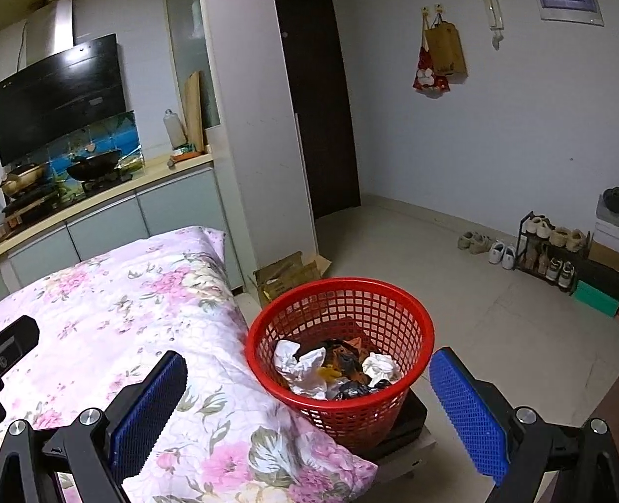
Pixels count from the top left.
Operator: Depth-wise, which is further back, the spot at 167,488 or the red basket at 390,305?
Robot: The red basket at 390,305.
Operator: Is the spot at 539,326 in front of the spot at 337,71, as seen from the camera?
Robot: Yes.
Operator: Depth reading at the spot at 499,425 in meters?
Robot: 0.057m, roughly.
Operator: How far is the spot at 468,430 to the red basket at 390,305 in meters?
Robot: About 0.313m.
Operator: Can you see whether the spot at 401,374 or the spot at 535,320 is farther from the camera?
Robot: The spot at 535,320 is deeper.
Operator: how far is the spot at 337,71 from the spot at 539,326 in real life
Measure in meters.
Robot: Roughly 2.268m.
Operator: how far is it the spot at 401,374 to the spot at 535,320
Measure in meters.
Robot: Around 1.155m, point to point.
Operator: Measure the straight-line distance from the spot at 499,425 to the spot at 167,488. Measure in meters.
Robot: Somewhere around 0.223m.
